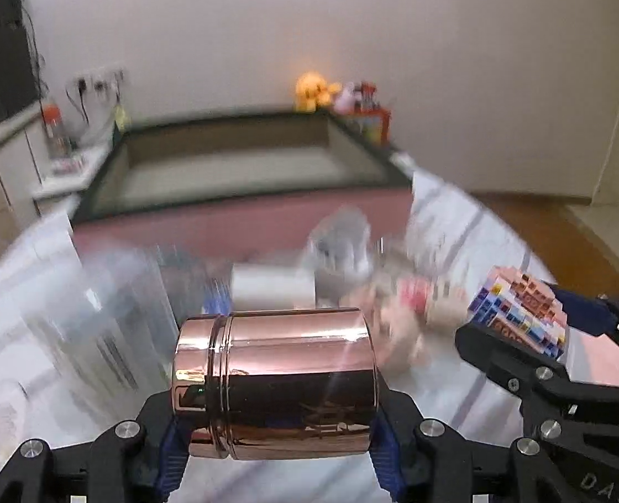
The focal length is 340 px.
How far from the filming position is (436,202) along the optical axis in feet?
1.157

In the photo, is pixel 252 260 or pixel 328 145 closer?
pixel 252 260

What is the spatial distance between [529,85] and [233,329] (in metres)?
2.178

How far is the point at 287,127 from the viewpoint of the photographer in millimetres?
432

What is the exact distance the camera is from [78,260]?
0.796 ft

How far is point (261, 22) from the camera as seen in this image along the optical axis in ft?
3.629

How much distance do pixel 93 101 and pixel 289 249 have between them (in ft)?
4.299

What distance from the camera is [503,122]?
1.625m

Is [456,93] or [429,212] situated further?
[456,93]

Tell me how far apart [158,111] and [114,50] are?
0.339 meters

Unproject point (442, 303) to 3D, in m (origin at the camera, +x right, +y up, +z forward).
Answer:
(0.084, -0.031, 0.201)

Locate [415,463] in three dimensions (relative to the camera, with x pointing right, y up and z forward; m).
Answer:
(0.026, -0.048, 0.065)

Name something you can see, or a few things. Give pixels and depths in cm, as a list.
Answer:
- shiny rose-gold metal canister (278, 387): 7.8 cm
- white box (273, 285): 19.3 cm
- block model (524, 313): 12.2 cm

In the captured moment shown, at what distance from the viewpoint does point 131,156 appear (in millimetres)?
384

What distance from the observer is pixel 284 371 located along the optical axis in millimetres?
80

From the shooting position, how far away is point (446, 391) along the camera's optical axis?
0.172 meters

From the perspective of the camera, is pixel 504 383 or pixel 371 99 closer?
pixel 504 383

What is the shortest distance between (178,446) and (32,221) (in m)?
1.248
